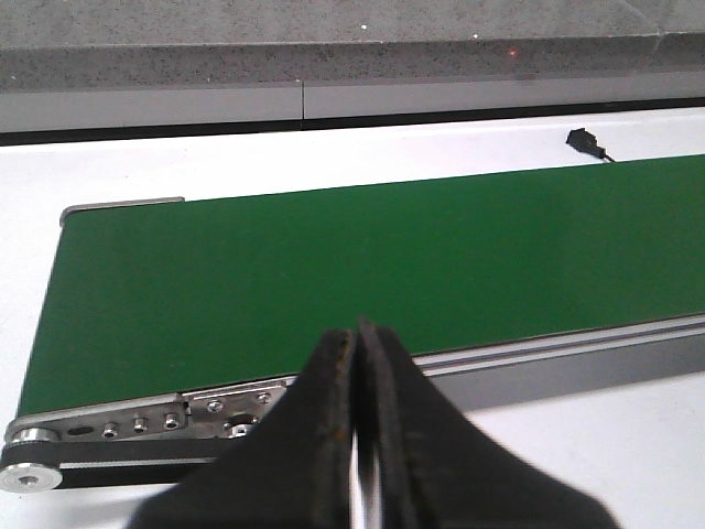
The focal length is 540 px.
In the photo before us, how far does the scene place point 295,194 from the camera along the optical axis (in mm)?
388

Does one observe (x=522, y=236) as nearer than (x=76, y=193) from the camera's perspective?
Yes

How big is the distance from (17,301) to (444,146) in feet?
1.33

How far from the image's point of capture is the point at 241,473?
0.06 meters

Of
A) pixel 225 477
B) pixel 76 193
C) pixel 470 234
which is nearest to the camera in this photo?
pixel 225 477

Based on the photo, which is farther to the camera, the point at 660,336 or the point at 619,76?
the point at 619,76

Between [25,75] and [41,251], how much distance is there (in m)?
0.17

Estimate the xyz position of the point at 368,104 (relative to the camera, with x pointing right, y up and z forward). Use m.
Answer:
(0.016, 0.144, 0.573)

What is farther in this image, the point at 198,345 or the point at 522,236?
the point at 522,236

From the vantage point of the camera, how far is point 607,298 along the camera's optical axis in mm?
332

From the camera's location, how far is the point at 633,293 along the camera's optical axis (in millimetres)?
336

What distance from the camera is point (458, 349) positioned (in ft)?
0.99

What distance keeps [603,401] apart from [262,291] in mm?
233

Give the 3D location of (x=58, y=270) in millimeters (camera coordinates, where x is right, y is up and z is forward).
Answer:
(-177, -18, 328)

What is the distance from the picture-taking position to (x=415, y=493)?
0.204 feet

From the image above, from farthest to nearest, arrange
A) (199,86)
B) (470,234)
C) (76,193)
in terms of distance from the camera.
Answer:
(199,86) → (76,193) → (470,234)

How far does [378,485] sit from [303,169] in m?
0.45

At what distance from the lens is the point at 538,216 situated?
1.265ft

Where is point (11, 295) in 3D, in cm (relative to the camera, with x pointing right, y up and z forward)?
(-24.7, -4.0, 39.3)

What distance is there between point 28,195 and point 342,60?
0.31 m

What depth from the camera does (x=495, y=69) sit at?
1.841ft

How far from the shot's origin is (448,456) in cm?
6.8

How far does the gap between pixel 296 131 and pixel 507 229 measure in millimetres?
277
